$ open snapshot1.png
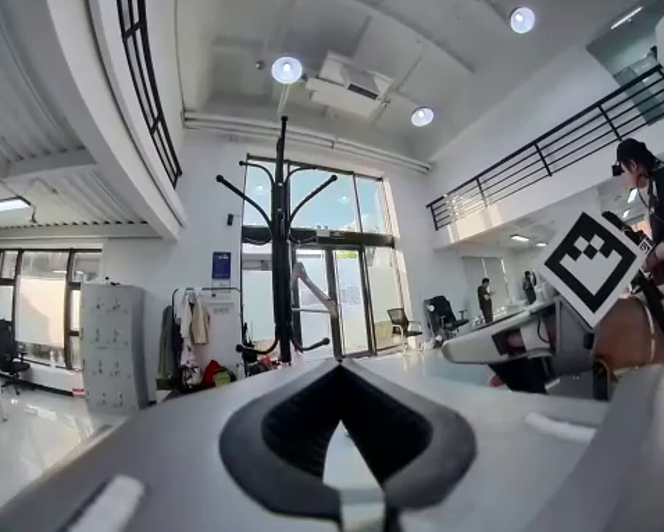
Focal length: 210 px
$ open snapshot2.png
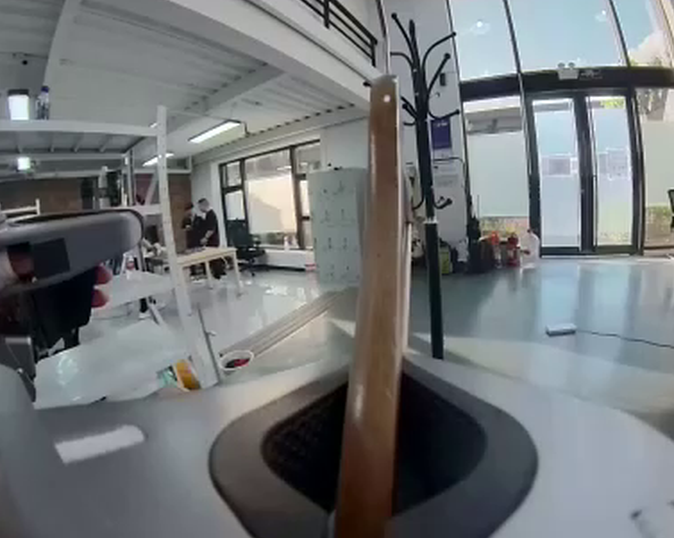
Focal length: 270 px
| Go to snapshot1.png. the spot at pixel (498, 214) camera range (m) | 3.45 |
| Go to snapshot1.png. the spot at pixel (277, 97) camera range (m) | 3.72 |
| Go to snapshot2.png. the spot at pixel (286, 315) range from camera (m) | 3.08 |
